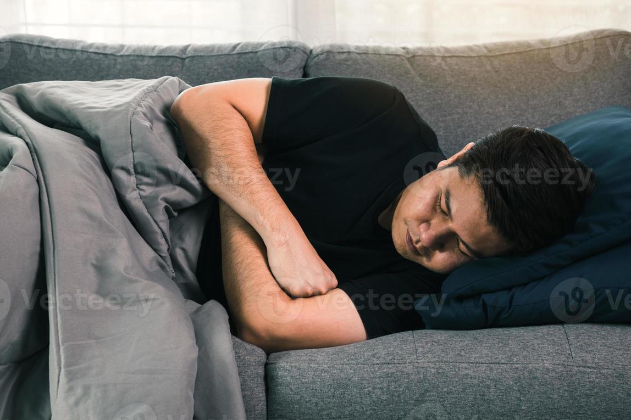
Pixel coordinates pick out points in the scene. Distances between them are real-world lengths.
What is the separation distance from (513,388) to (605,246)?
358mm

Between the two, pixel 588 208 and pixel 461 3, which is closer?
pixel 588 208

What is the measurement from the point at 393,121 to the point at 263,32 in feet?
3.69

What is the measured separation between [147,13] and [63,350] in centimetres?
179

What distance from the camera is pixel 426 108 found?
1761 mm

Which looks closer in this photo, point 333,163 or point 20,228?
point 20,228

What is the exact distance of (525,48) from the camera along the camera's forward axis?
72.3 inches

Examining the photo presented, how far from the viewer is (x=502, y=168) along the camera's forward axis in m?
1.28

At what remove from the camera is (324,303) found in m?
1.26

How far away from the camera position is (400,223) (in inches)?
54.9

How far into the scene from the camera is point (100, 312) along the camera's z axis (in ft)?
3.35

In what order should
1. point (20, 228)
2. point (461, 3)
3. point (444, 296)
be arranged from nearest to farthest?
point (20, 228) < point (444, 296) < point (461, 3)

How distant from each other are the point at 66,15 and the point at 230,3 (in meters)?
0.64

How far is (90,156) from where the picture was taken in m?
1.20

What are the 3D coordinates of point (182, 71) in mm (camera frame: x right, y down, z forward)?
(-377, -392, 1786)

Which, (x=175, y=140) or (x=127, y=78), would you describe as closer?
(x=175, y=140)

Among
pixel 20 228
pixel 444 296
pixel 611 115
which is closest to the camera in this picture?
pixel 20 228

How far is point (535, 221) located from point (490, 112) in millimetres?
580

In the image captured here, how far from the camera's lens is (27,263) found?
103cm

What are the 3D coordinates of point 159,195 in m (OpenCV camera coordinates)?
(-0.30, -0.03, 1.24)

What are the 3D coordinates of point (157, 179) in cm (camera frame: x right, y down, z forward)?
(-31, -6, 124)

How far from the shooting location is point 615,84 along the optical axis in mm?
1765

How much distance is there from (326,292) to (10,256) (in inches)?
23.6
